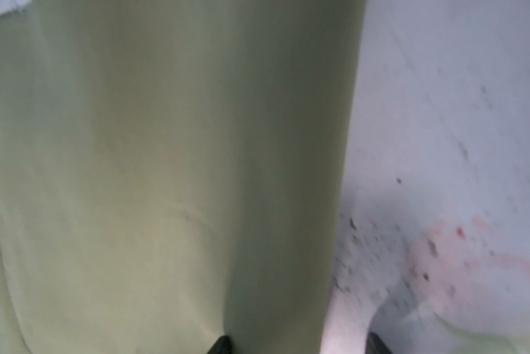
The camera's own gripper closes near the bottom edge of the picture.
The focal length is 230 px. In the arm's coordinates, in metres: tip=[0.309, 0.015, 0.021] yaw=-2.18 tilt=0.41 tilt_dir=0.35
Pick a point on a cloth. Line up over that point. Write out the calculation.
Cloth: at (118, 175)
Where the gripper would land: (297, 331)
Error right in the picture ~ -0.076 m
Error up in the picture ~ 0.062 m
Picture right, in the arm's axes = (cos(yaw), sin(yaw)) = (cos(-2.18), sin(-2.18)) = (-0.572, -0.820)
Picture up, in the arm's axes = (-sin(yaw), cos(yaw)) = (0.820, -0.572)
Move = error right * picture right + error up * picture up = -0.076 * (-0.572, -0.820) + 0.062 * (0.820, -0.572) = (0.094, 0.027) m
Goal = tip + move = (0.309, 0.015) + (0.094, 0.027) = (0.403, 0.042) m
Length of the move = sqrt(0.094**2 + 0.027**2) = 0.098 m
Lined up before the move (within 0.02 m)? 0.098 >= 0.02, so no
